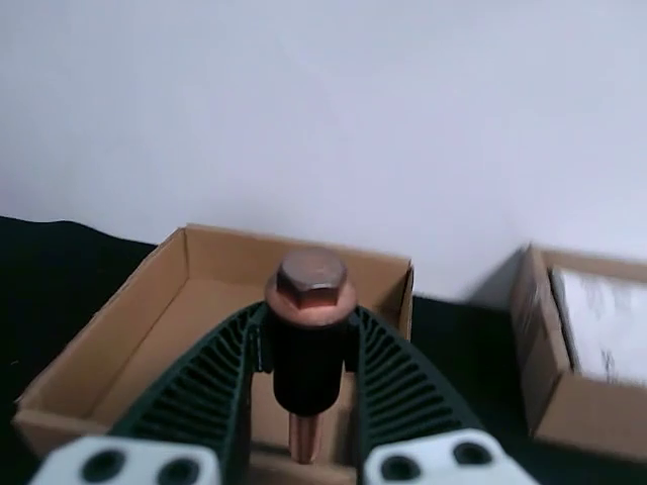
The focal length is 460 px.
| range the black sleeve at pixel (308, 369) to the spot at (194, 79) | 25.8 cm |
| range the spot at (189, 431) to the spot at (479, 221) | 27.4 cm |
| range the spot at (204, 406) to the spot at (368, 416) | 3.1 cm |
| range the spot at (161, 56) to the spot at (450, 314) | 27.6 cm |
